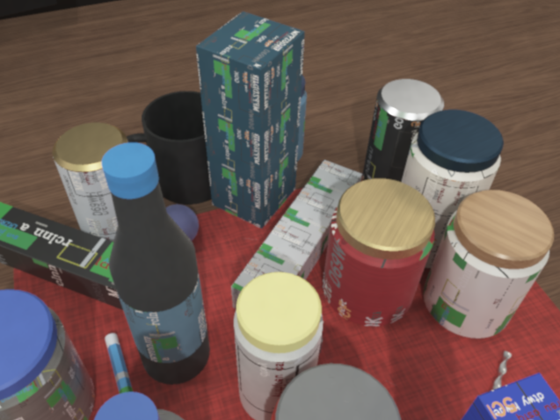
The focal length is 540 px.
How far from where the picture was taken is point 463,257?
0.43 m

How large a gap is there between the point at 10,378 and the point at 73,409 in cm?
8.0

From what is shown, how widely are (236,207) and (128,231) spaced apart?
249mm

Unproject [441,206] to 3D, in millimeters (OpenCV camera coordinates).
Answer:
(142, -3, 479)

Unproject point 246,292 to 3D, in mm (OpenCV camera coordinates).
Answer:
(-23, 55, 366)

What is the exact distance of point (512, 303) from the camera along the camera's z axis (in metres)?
0.46

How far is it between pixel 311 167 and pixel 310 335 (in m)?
0.33

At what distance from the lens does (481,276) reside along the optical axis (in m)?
0.43

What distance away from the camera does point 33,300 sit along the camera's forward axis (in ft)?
1.25

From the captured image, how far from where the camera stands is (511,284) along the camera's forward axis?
1.410ft

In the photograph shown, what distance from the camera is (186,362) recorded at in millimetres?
442

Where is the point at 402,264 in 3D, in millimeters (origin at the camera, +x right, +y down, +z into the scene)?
(97, 44, 433)

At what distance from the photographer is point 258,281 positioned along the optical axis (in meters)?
0.37

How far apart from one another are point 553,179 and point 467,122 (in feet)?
0.77

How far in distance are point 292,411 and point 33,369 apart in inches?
6.62

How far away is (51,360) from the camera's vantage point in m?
0.37

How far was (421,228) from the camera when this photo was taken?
1.425 ft

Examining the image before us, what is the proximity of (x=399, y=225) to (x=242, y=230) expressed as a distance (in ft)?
0.65
